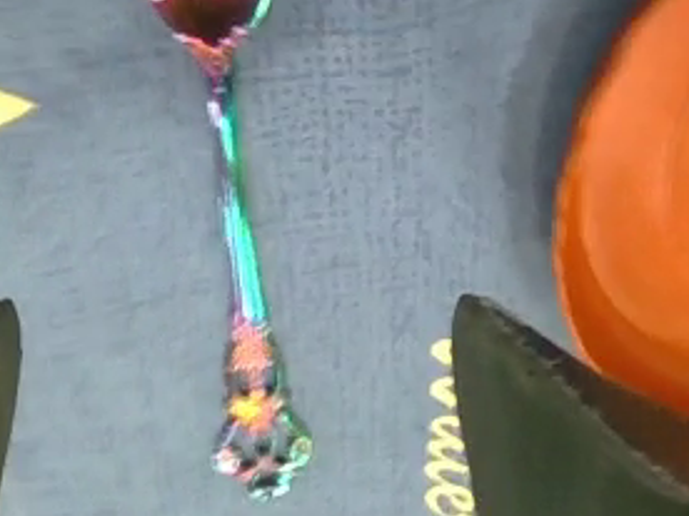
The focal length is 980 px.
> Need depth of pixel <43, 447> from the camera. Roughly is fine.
25 centimeters
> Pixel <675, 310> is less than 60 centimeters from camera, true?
yes
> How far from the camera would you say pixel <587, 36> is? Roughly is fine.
21 centimeters
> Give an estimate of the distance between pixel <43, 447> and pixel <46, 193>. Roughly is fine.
8 centimeters
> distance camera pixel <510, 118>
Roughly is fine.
22 centimeters
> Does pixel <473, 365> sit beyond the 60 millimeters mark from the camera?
yes
